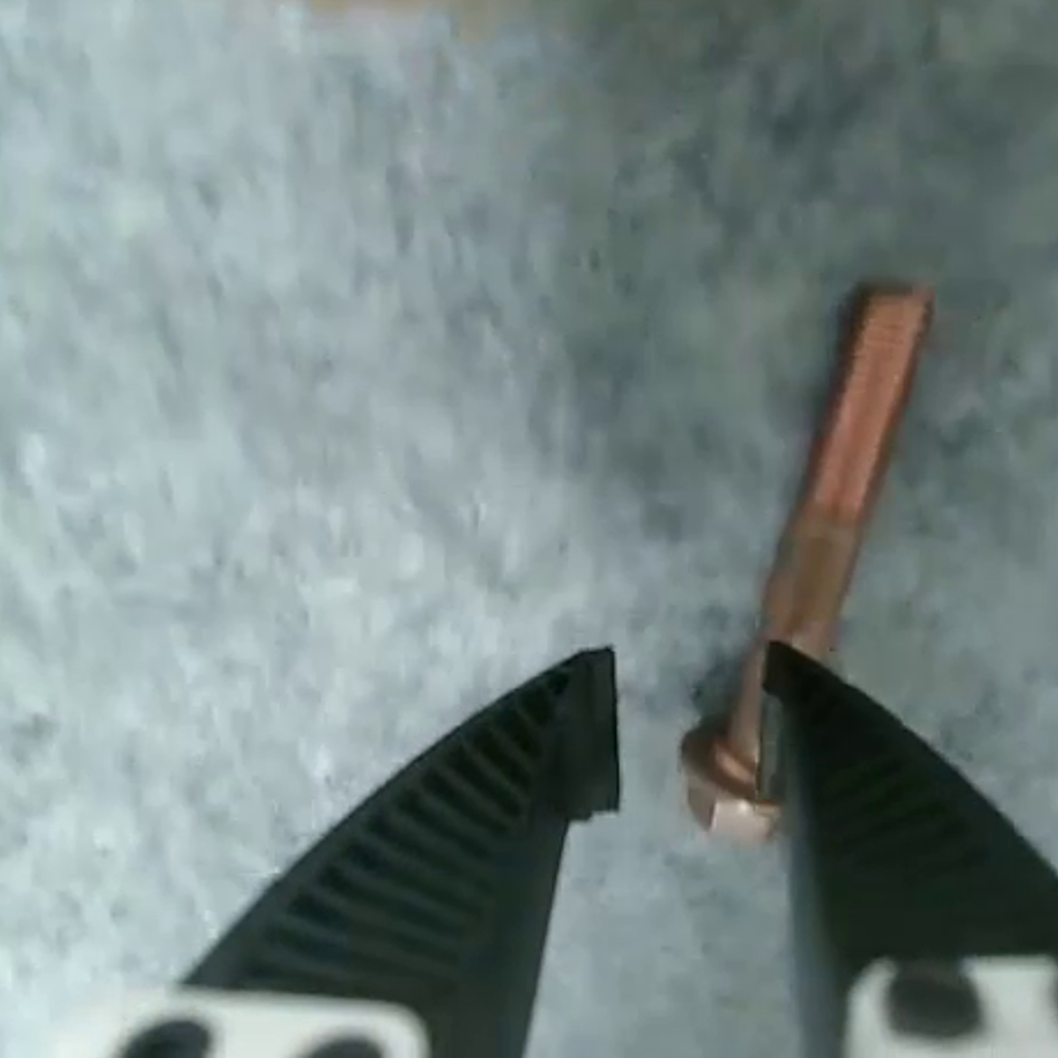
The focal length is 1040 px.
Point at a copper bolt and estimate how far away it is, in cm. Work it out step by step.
Position in the image: (832, 504)
Edges: (715, 828), (885, 288)
Span in the image = sqrt((885 - 715)^2 + (828 - 288)^2) = 566 px
Actual span: about 7.5 cm
Distance from the camera = focal length * actual span / span in the image = 1040 * 7.5 / 566 = 13.8 cm
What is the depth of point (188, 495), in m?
0.14
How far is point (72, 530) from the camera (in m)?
0.14
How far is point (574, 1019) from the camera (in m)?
0.18
